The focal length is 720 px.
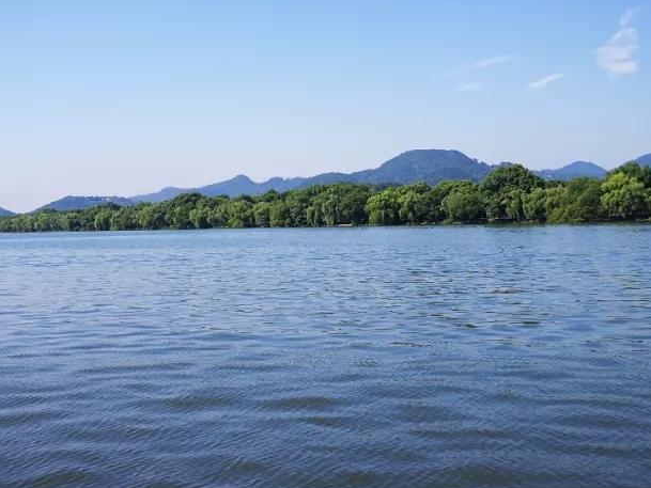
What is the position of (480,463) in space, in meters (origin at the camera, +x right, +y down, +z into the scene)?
(2.56, 3.64, 12.40)

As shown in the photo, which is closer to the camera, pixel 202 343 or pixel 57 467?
pixel 57 467

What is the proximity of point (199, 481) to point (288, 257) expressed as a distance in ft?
206

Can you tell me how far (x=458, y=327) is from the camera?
26353mm

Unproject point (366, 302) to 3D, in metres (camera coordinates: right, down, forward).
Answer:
(1.89, 2.75, 34.41)

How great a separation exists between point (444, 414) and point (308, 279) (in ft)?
109

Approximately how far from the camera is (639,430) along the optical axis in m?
13.9

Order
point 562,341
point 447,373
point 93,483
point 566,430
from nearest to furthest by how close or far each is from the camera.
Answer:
point 93,483 < point 566,430 < point 447,373 < point 562,341

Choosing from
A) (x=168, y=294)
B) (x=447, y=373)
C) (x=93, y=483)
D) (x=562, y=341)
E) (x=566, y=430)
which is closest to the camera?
(x=93, y=483)

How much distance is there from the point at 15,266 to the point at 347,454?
2699 inches

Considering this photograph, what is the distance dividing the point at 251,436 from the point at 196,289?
29.6m

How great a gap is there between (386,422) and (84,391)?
25.9 feet

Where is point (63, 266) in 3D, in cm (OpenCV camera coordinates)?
(-2580, 220, 7063)

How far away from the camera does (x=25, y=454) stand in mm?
13501

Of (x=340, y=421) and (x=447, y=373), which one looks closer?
(x=340, y=421)

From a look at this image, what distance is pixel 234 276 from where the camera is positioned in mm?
52823

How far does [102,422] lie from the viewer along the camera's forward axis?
15.4 meters

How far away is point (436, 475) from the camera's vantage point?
11.9m

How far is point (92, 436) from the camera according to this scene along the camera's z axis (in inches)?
568

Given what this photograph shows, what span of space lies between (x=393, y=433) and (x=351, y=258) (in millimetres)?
55439

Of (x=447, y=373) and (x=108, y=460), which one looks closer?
(x=108, y=460)

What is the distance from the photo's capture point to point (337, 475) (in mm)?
11973

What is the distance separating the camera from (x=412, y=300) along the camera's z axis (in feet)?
114
